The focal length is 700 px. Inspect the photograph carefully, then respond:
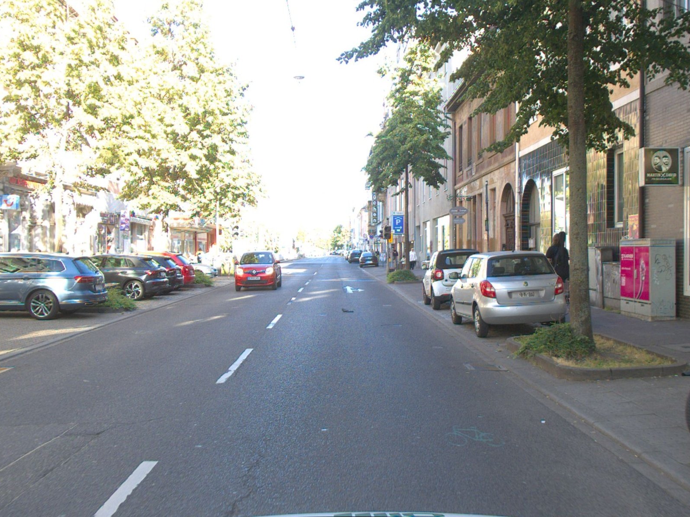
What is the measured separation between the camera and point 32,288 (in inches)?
628

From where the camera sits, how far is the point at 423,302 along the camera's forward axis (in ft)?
68.8

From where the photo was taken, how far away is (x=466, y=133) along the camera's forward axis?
35.1 meters

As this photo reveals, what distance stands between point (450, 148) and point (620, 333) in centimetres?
2816

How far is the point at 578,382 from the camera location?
813cm

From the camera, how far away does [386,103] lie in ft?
110

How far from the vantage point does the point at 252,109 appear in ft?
92.5

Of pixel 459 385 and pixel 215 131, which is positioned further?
pixel 215 131

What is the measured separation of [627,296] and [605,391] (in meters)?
7.61

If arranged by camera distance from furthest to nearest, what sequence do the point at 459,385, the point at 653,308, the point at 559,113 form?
the point at 653,308 > the point at 559,113 > the point at 459,385

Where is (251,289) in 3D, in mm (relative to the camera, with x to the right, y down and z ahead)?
(-3750, 1187, 27947)

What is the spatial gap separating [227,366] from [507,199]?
20.5 metres

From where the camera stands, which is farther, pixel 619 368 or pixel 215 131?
pixel 215 131

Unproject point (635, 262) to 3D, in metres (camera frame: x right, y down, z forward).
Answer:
(5.93, 0.08, 14.19)

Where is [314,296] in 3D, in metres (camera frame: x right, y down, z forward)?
(-1.02, 1.21, 23.25)

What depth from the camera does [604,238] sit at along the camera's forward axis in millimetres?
17299

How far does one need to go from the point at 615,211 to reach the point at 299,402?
489 inches

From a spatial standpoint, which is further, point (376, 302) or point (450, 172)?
point (450, 172)

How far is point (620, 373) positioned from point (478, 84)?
7020 millimetres

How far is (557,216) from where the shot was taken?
21184 mm

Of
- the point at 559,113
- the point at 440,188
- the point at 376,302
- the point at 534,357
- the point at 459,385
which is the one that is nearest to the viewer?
the point at 459,385

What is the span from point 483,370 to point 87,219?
30.4 meters

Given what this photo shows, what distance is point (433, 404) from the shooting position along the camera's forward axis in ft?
23.5
